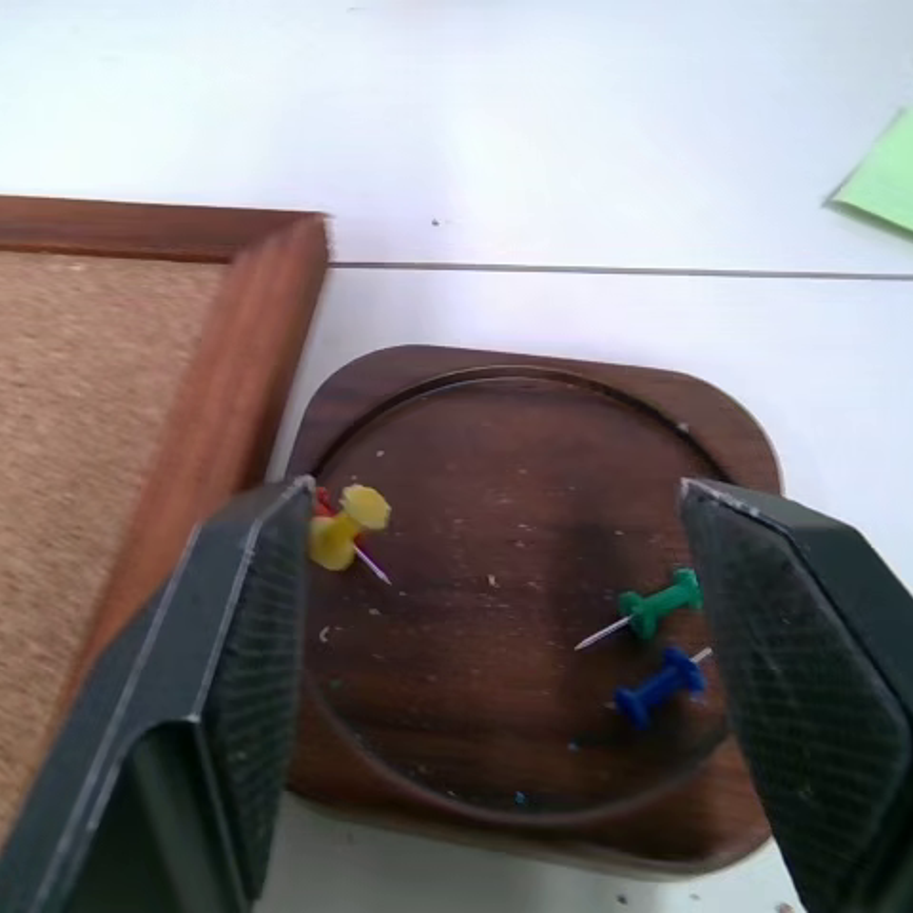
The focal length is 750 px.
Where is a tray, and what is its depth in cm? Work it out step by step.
Location: (537, 411)
Edge pixels: (524, 851), (537, 358)
Apparent span = √((537 - 524)² + (851 - 358)²) = 493 px
True span ≈ 9.0 cm
Distance = focal length × true span / apparent span = 750 × 9.0 / 493 = 13.7 cm
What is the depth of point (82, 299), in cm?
17.1
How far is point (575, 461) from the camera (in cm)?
14.3
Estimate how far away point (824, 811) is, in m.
0.066
